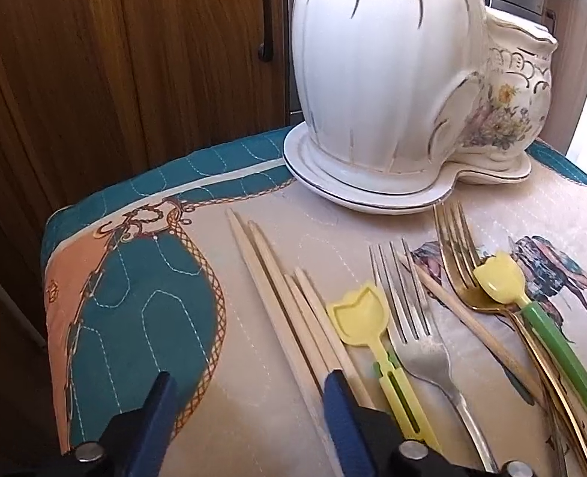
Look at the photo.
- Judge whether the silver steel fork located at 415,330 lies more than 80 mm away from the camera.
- yep
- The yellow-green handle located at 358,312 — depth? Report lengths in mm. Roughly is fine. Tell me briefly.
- Along the camera's viewing axis, the yellow-green handle located at 358,312 is 149 mm out.
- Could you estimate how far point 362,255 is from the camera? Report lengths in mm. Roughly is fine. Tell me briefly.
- Point 362,255 is at a depth of 179 mm.
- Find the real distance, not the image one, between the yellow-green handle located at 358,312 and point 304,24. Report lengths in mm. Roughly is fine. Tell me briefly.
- The 3D distance between the yellow-green handle located at 358,312 and point 304,24 comes to 125 mm.
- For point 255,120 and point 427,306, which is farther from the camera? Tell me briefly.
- Of the pair point 255,120 and point 427,306, the one farther out is point 255,120.
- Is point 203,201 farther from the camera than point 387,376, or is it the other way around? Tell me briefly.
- Seen from the camera, of point 203,201 and point 387,376 the further one is point 203,201.
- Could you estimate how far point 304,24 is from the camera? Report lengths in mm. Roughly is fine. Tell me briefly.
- Along the camera's viewing axis, point 304,24 is 142 mm out.
